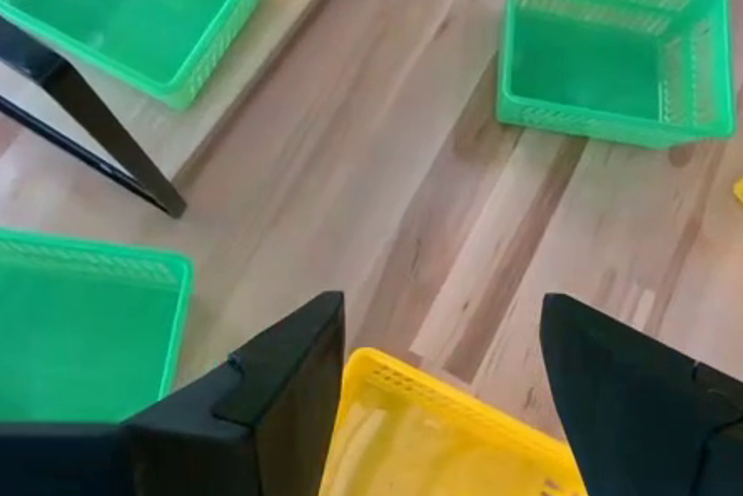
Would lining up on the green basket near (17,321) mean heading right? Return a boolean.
false
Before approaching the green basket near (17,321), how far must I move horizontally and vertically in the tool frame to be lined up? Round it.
Go 23 cm to the left and 10 cm down.
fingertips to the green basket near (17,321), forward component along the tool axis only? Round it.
16 cm ahead.
